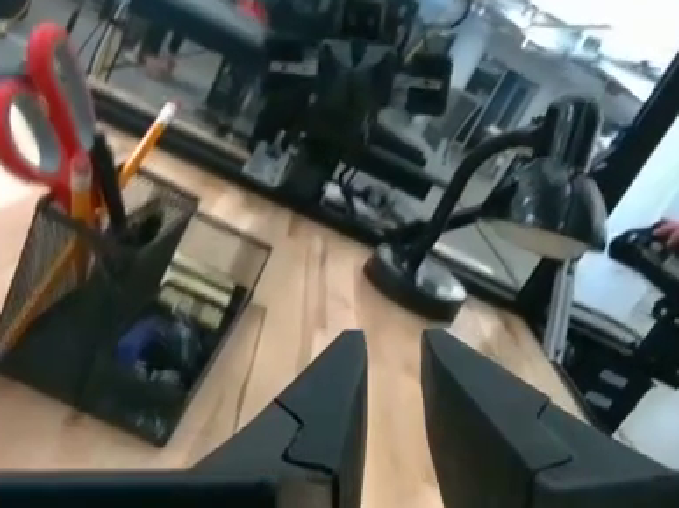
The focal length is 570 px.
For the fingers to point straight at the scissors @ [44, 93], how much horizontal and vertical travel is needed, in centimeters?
13 cm left, 4 cm up.
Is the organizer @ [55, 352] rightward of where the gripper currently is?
Nope.
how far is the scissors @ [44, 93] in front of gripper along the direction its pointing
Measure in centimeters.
About 14 cm.
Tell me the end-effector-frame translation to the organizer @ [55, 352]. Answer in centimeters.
14 cm left, 8 cm down, 13 cm forward.
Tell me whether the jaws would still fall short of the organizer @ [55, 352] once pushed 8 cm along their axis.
Yep.
